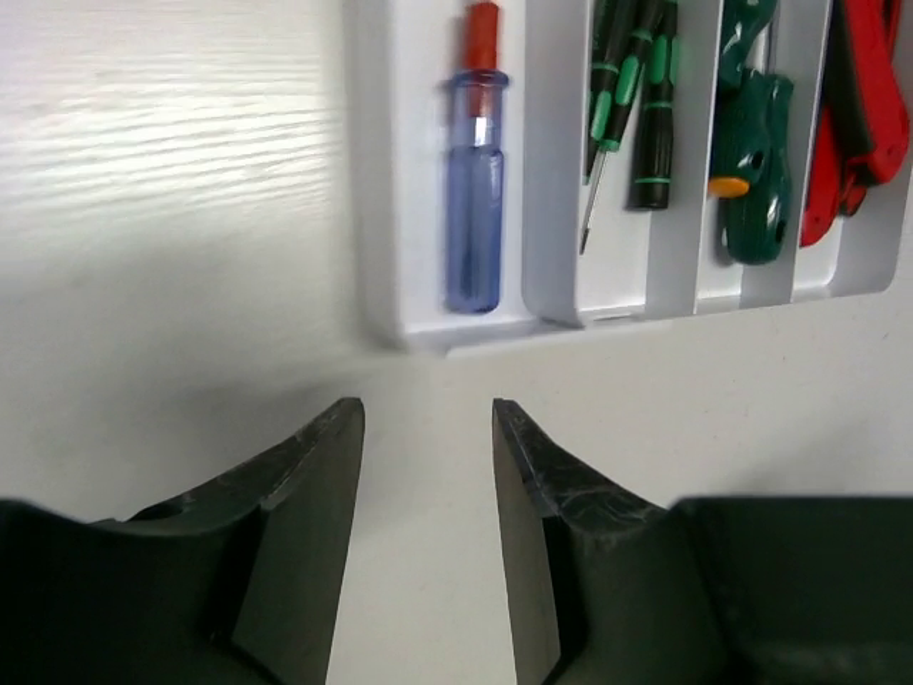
Q: In the camera view, which horizontal direction from the gripper is the screwdriver at (477, 157) in?
A: right
Q: From the camera's view, is my hand to the right of the white tray at (651, 267)? Return a boolean.
A: false
Q: Would 30 cm of travel straight ahead put the fingertips short of the white tray at (651, 267)? Return a boolean.
A: false
